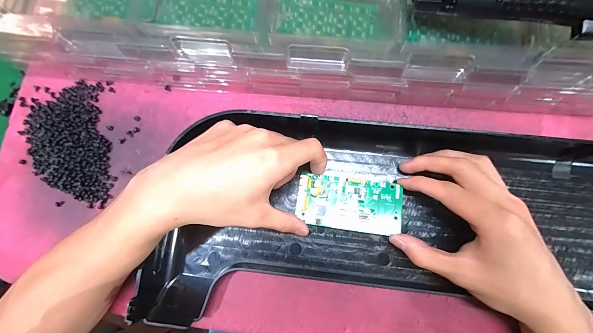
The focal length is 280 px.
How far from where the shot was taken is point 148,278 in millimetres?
231

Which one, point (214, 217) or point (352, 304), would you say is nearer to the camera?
point (214, 217)

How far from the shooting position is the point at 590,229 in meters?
0.25

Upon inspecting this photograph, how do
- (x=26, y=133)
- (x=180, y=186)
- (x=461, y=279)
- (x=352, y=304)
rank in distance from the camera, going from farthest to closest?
1. (x=26, y=133)
2. (x=352, y=304)
3. (x=461, y=279)
4. (x=180, y=186)

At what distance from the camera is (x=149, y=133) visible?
0.954 ft

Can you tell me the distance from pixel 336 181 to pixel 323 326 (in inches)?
5.21

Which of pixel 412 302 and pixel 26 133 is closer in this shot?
pixel 412 302

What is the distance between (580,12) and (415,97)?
0.408 ft

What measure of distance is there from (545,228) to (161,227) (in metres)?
0.33

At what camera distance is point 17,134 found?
0.954ft

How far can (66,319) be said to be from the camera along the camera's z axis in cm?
22.0

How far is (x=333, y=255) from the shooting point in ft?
0.85

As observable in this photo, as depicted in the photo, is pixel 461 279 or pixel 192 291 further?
pixel 192 291

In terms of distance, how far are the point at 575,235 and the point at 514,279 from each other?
0.374 feet

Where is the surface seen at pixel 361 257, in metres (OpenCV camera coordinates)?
(0.061, 0.085, 0.258)

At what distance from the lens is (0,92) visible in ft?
1.01

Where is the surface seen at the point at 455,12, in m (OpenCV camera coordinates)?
(0.129, -0.125, 0.224)

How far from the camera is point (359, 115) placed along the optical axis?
0.29 meters

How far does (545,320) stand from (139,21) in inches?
15.97

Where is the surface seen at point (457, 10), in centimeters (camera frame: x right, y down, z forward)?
(12.9, -12.5, 22.2)

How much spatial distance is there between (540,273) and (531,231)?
30 millimetres

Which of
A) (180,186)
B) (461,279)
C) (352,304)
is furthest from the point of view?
(352,304)

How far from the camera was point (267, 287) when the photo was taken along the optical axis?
0.854ft
